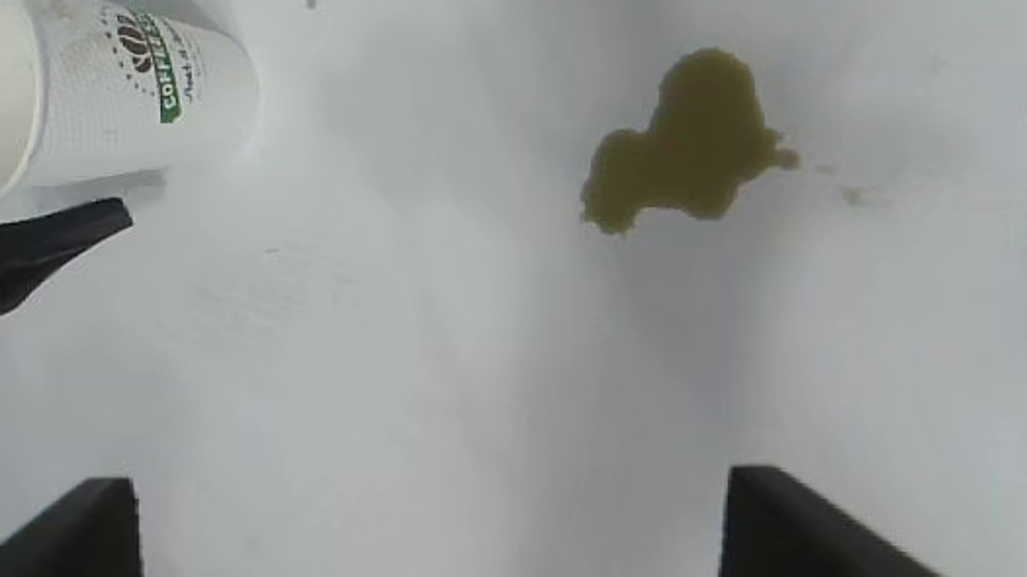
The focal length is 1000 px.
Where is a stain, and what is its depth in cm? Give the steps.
Location: (707, 143)
Edge pixels: (584, 215), (757, 101)
Span in pixels = √((757 - 584)² + (215 - 101)²) = 207 px
Actual span ≈ 6.7 cm
Distance = focal length × actual span / span in pixels = 1000 × 6.7 / 207 = 32.4 cm
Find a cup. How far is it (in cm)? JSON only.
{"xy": [45, 87], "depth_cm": 32.5}
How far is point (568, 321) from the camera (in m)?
0.35
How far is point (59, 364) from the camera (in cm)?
53.7
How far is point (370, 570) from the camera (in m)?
0.42
